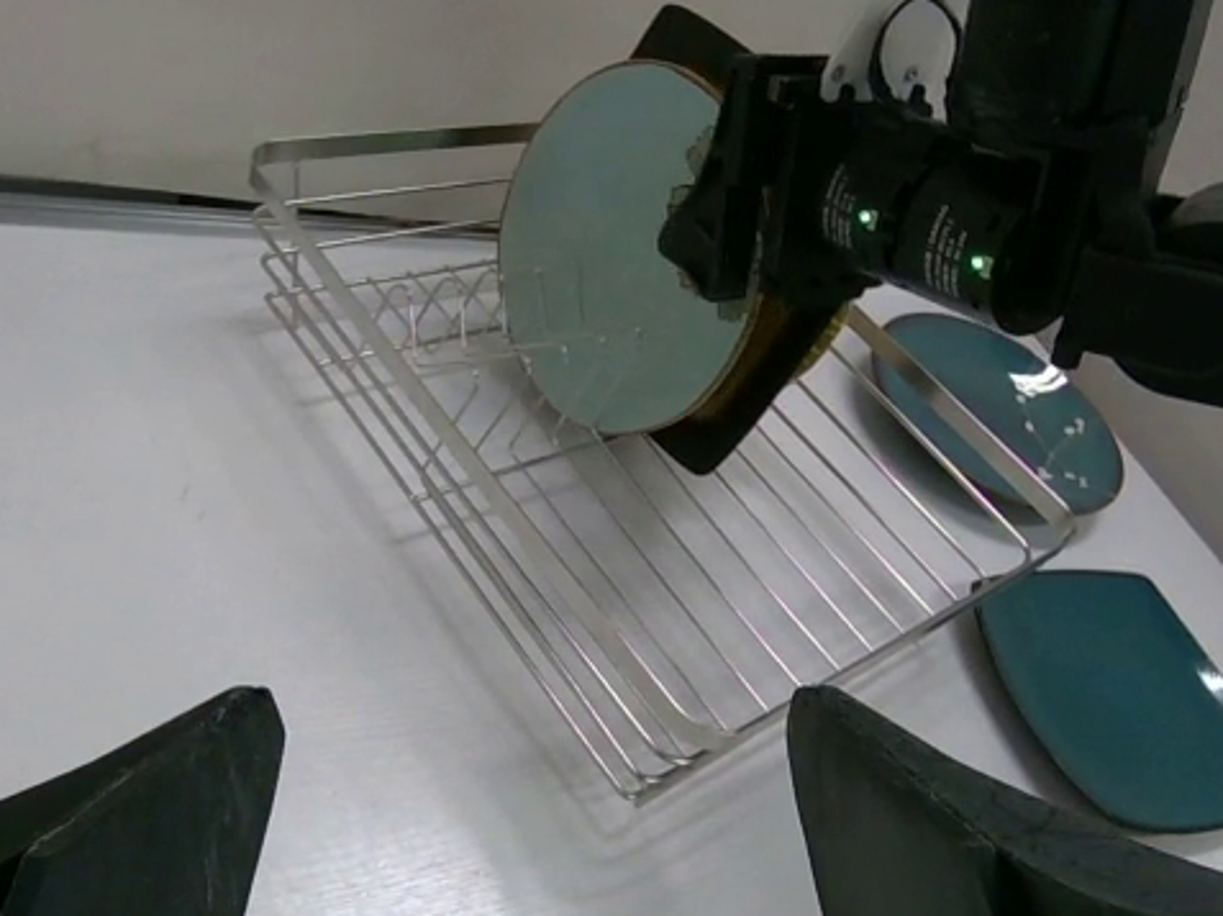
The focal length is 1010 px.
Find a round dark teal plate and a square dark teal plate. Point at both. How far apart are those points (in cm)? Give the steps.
Round dark teal plate: pixel (998, 401), depth ≈ 79.2 cm
Square dark teal plate: pixel (1126, 696), depth ≈ 62.6 cm
Difference across the image ≈ 21.7 cm
Depth difference = 79.2 − 62.6 = 16.6 cm
Straight-line distance = √(difference across the image² + depth difference²) = √(21.7² + 16.6²) = 27.3 cm
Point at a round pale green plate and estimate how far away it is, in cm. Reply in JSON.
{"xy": [601, 247], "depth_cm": 58.4}
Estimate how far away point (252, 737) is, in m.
0.139
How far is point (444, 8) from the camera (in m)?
0.624
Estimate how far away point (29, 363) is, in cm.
52.8
